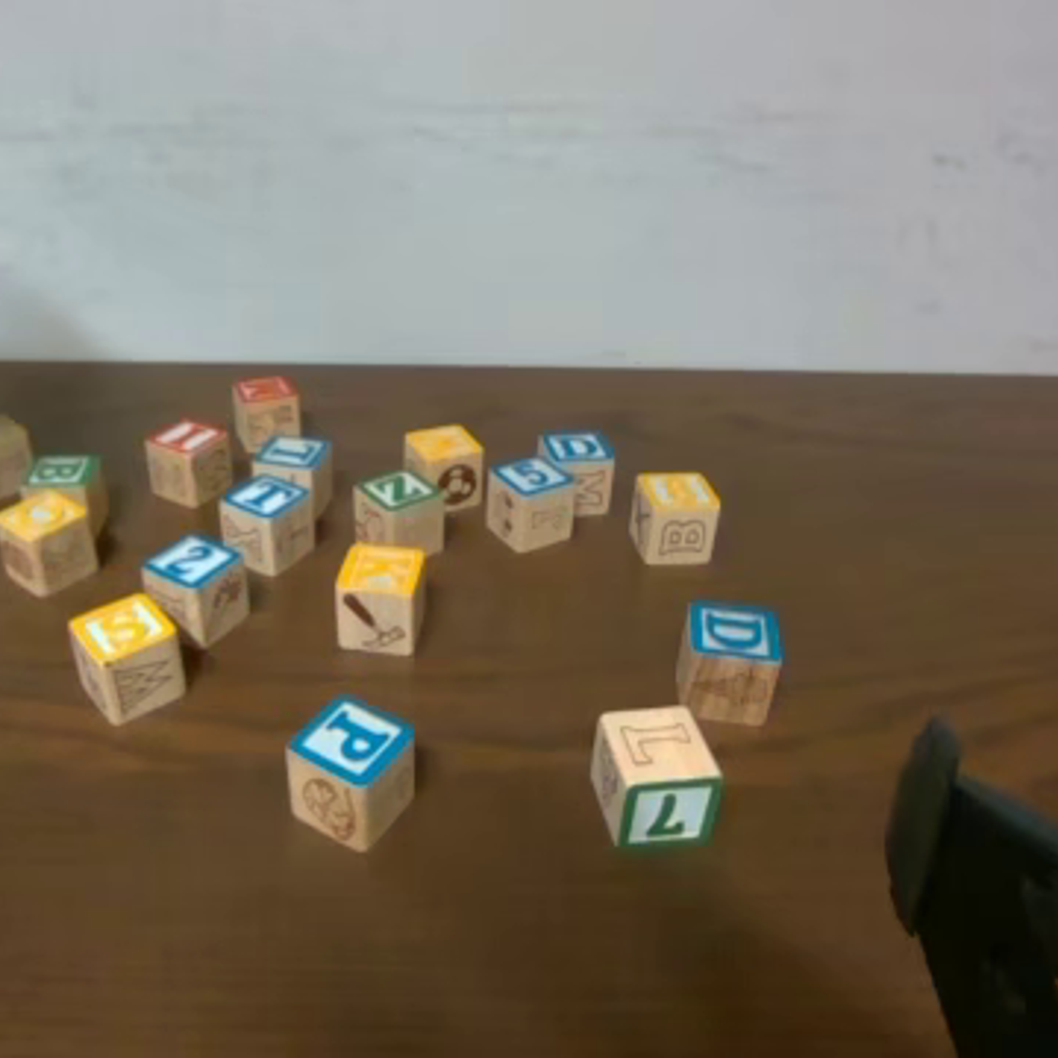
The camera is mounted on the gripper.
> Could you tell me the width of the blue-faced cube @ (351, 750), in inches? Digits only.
1.6
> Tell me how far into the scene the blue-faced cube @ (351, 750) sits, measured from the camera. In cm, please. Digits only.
28.8
